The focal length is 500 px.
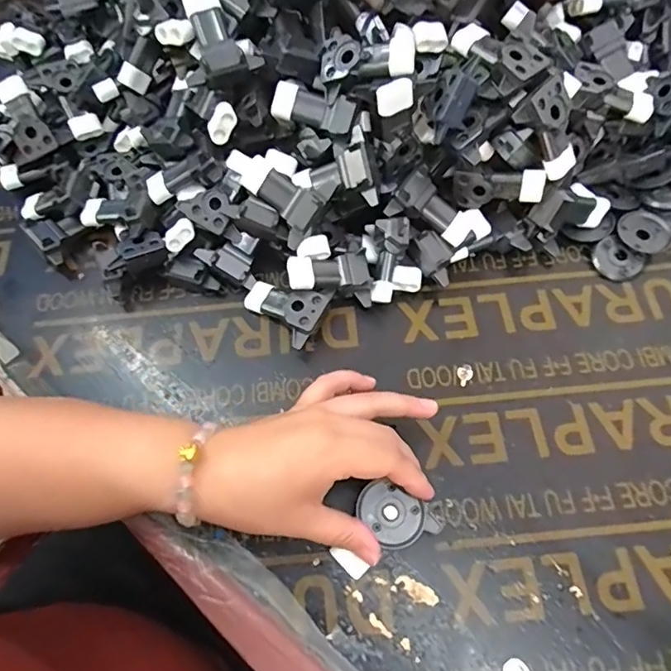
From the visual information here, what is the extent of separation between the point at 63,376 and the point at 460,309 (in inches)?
12.53

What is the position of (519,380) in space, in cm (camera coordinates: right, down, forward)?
(13.9, 3.4, 38.7)

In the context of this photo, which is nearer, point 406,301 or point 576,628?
point 576,628

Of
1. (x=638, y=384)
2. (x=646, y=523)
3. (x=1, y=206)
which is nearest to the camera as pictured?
(x=646, y=523)

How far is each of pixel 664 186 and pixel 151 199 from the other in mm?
422

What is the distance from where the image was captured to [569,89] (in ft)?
1.233

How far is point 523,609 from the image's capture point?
32.0cm

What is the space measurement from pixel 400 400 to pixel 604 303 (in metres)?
0.203

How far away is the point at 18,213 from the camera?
44.5 centimetres

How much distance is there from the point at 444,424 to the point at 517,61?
26.0cm

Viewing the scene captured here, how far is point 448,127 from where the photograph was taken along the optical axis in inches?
14.09

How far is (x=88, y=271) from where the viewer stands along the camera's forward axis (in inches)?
16.73

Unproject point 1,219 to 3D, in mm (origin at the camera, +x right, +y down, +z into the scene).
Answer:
(-302, -104, 446)

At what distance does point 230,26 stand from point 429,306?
0.858 feet

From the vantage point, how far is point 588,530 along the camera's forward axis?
1.114ft

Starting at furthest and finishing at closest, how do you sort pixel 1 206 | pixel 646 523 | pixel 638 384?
1. pixel 1 206
2. pixel 638 384
3. pixel 646 523

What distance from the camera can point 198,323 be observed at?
40.7 centimetres

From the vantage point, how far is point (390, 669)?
30.7 centimetres

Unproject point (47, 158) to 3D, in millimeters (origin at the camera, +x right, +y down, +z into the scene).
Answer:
(-255, -156, 439)

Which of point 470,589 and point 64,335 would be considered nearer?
point 470,589

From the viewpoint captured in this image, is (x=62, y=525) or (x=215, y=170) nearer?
(x=62, y=525)

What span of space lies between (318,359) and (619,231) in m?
0.273

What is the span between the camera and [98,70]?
40.5cm
